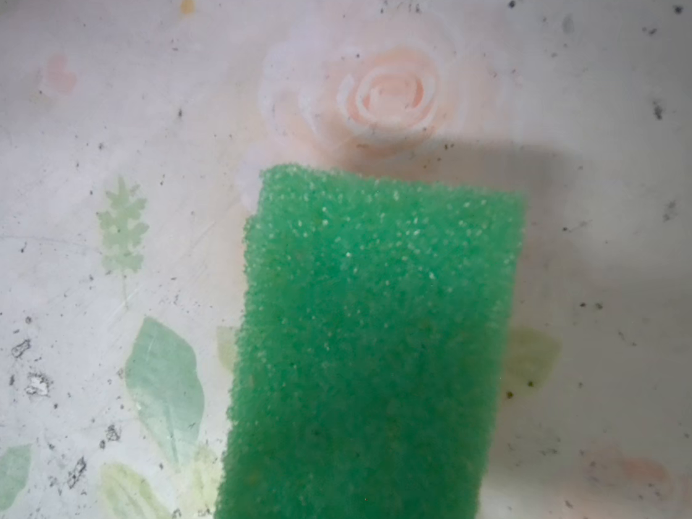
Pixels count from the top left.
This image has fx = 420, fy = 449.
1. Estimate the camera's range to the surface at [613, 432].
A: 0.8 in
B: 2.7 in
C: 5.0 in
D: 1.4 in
C: 5.0 in
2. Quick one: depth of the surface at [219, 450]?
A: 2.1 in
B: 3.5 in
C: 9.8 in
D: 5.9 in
D: 5.9 in
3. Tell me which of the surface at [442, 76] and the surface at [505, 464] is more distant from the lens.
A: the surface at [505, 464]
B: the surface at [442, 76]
B: the surface at [442, 76]
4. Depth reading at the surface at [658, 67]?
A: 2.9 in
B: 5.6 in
B: 5.6 in
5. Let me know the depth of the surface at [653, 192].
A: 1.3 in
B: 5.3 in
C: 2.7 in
B: 5.3 in
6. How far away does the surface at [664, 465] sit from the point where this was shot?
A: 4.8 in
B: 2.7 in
A: 4.8 in
